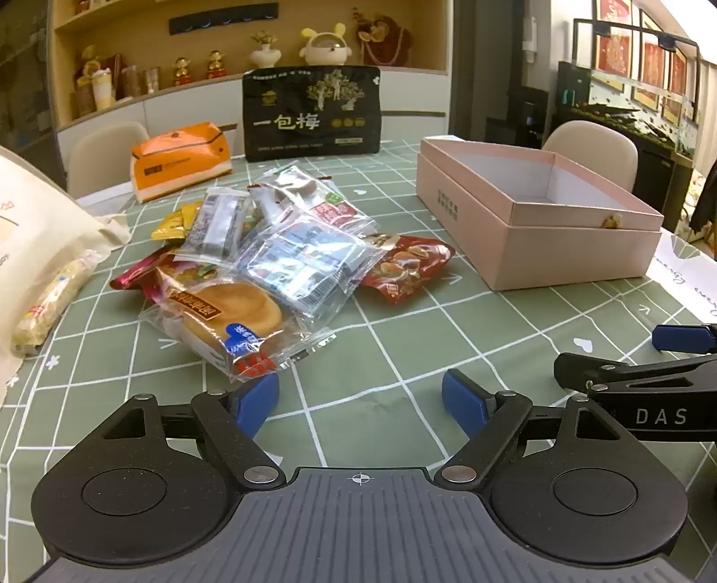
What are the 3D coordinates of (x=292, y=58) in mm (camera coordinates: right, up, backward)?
(-293, 1048, -1188)

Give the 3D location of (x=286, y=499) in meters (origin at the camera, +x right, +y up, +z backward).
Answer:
(-0.014, -0.038, -0.054)

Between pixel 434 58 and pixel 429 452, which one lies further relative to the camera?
pixel 434 58

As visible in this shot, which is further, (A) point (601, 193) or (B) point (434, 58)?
(B) point (434, 58)

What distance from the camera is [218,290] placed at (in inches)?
7.04

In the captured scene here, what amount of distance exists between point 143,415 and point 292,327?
11.8 centimetres

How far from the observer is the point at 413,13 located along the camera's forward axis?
4.030 ft

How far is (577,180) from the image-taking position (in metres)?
0.34

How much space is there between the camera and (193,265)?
0.23 m

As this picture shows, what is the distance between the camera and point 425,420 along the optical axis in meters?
0.15

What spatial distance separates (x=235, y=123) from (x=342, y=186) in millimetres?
961

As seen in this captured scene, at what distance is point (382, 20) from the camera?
1.21 m

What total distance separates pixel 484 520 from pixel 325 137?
22.83 inches

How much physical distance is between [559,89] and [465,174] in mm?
2281

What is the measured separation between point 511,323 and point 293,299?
0.461ft

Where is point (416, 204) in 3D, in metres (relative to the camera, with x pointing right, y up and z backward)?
(0.064, 0.102, -0.358)

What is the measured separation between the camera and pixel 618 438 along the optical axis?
60mm

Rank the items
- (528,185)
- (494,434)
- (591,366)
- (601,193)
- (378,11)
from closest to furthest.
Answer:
(494,434), (591,366), (601,193), (528,185), (378,11)

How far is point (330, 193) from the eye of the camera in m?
0.28

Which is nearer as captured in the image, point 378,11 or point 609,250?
point 609,250

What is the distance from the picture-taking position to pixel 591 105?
5.066 ft

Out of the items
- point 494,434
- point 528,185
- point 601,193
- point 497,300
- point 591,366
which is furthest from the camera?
point 528,185

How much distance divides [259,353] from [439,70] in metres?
1.53
